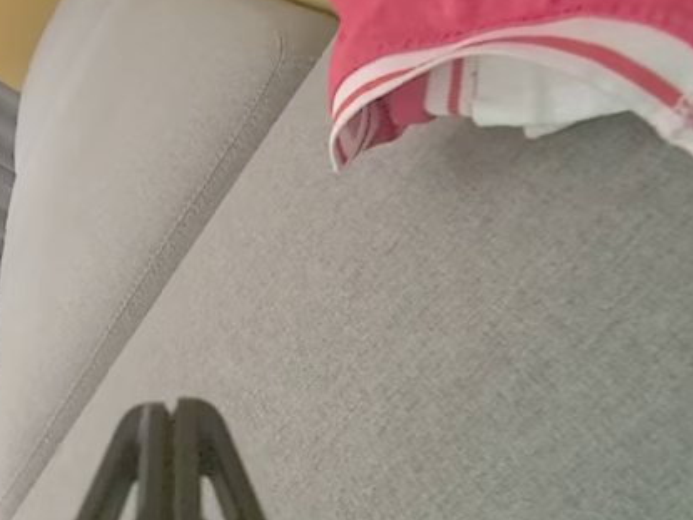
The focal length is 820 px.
What distance separates point <550, 159> from the camera?

Point <550, 159> has a depth from the camera of 9.9 in.

camera to point <284, 453> distance pls

From where the picture was taken, point <284, 453> is about 10.8 in away.

Depth reading at point <162, 27>?

In this image, the depth of point <162, 27> is roughly 38.7 in.

Tell me how far into the scene point <476, 298> sits, measured from the camera.

Measured from the camera, point <476, 298> is 9.6 in away.

Point <675, 423> is it farther from camera than point <139, 27>? Reply YES or NO.

NO

Checking: how far is point <162, 27> from point <476, 298>?

In the real scene, point <162, 27> and point <476, 298> are separated by 32.7 in, point to point.

Guess how far point <658, 166> is from the lens.

The z-distance from the camera to point <658, 166> is 8.7 in.

